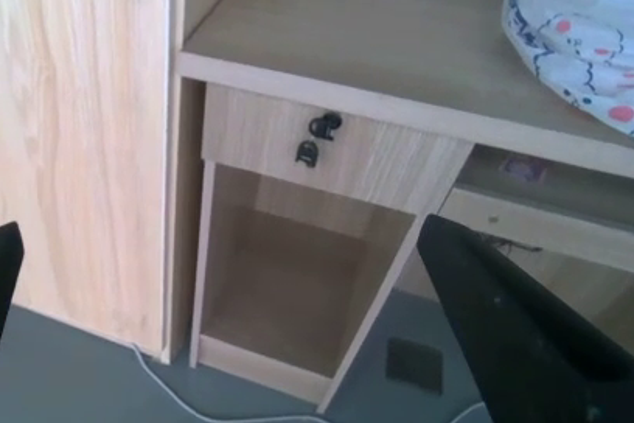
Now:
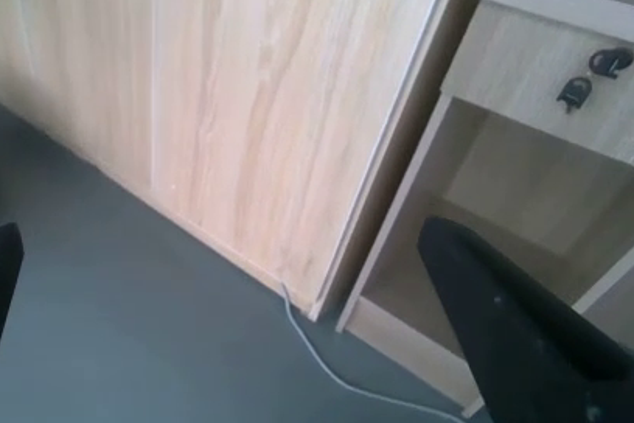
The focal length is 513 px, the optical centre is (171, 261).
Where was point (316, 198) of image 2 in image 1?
[128, 264]
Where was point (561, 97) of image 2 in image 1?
[298, 158]
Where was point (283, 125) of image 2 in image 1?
[73, 205]
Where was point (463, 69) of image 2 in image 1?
[214, 139]
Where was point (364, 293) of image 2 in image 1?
[203, 332]
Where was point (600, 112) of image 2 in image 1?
[332, 166]
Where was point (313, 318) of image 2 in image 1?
[165, 361]
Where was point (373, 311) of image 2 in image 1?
[217, 345]
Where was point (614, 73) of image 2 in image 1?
[330, 136]
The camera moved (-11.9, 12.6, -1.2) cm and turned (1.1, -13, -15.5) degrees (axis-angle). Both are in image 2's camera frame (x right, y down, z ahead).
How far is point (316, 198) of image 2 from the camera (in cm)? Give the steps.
Match in image 1: (128, 264)
Lens distortion: small
Without the rotation = (128, 264) rotated by (-1.1, 13, 15.5) degrees = (243, 278)
Disparity in y = 278 - 198 = 80 px
Pixels from centre = 278 - 261 = 17 px
Depth = (focal length * move down - pixels from centre * move ahead) / disparity = (513 * 12.6 - 17 * (-1.2)) / 80 = (6463.8 - (-20.4)) / 80 = 6484.2 / 80 = 81.1 cm
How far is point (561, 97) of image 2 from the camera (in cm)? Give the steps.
Match in image 1: (298, 158)
Lens distortion: small
Without the rotation = (298, 158) rotated by (-1.1, 13, 15.5) degrees = (454, 217)
Disparity in y = 217 - 97 = 120 px
Pixels from centre = 217 - 261 = -44 px
Depth = (focal length * move down - pixels from centre * move ahead) / disparity = (513 * 12.6 - (-44) * (-1.2)) / 120 = (6463.8 - 52.8) / 120 = 6411 / 120 = 53.4 cm
